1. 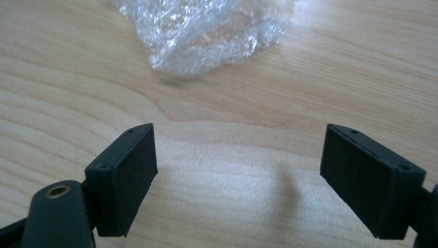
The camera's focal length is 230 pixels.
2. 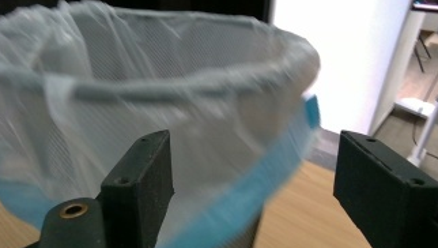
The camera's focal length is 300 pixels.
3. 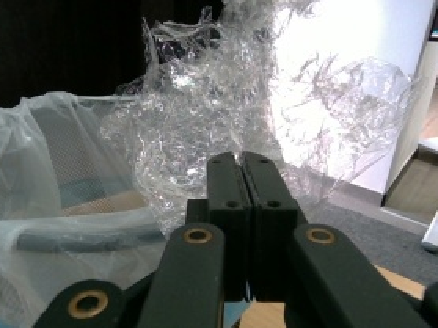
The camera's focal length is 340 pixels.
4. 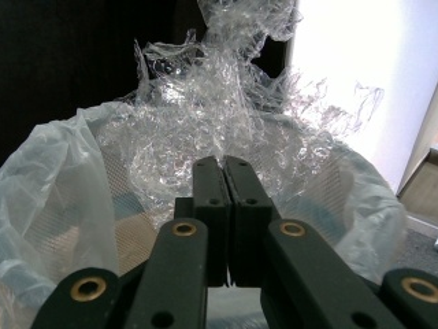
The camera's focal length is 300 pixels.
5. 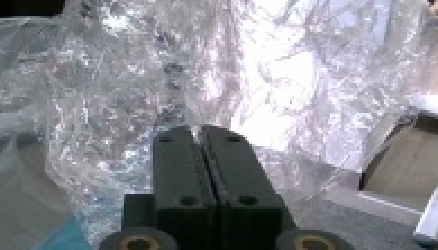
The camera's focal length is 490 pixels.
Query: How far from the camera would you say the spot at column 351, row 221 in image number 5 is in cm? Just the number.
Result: 171.8
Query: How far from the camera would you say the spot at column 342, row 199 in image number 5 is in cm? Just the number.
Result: 183.7
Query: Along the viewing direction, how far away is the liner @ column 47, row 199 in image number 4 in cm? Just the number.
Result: 19.3
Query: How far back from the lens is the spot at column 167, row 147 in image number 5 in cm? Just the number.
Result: 10.9
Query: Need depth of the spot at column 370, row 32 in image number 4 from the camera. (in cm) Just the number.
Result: 144.2
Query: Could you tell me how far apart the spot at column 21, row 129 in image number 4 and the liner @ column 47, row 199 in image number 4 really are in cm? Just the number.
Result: 102.4
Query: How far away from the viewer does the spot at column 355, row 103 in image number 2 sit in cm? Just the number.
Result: 167.5
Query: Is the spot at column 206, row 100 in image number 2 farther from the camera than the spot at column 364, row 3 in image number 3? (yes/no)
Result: no
